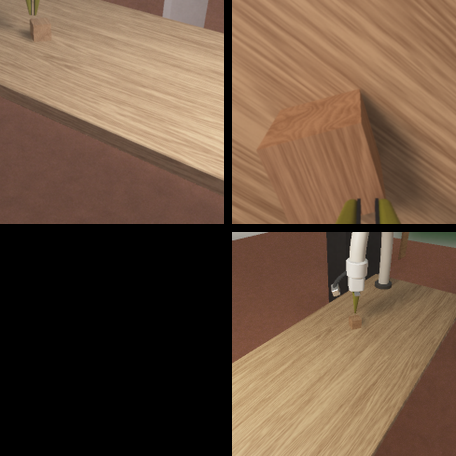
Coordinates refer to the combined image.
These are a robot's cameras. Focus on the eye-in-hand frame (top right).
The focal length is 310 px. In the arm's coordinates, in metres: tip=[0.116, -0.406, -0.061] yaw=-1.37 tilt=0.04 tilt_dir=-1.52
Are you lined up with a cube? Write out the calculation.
Cube: pixel (322, 160)
Going straight down, the gripper lands at: (366, 180)
Offset right in the image ~ -0.016 m
Offset up in the image ~ 0.009 m
Image right, in the arm's axes = (cos(yaw), sin(yaw)) = (cos(-1.37), sin(-1.37)) = (0.199, -0.980)
Image up, in the arm's axes = (-sin(yaw), cos(yaw)) = (0.980, 0.199)
Move = offset right * image right + offset up * image up = -0.016 * (0.199, -0.980) + 0.009 * (0.980, 0.199) = (0.006, 0.017) m
Goal = tip + move = (0.116, -0.406) + (0.006, 0.017) = (0.122, -0.389) m
Distance to move = sqrt(0.006**2 + 0.017**2) = 0.018 m
Lined up (within 0.02 m)? 0.018 < 0.02, so yes
